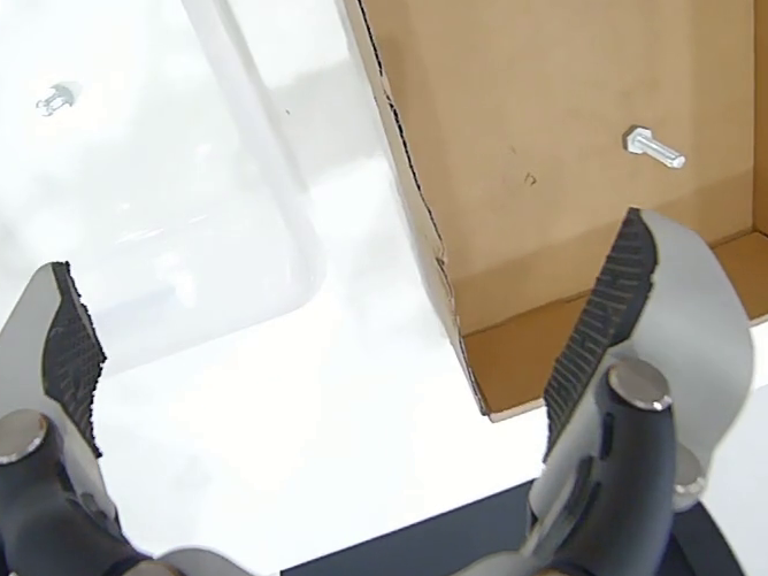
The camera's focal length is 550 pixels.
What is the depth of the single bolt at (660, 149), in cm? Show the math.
Physical size ≈ 3.7 cm
Endpoints: (623, 135), (685, 158)
Size in the image = √((685 - 623)² + (158 - 135)²) = 66 px
Depth = focal length × physical size / size in the image = 550 × 3.7 / 66 = 30.8 cm
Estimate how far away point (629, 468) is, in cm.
7.0
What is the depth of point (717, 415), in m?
0.081
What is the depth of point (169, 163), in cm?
27.5
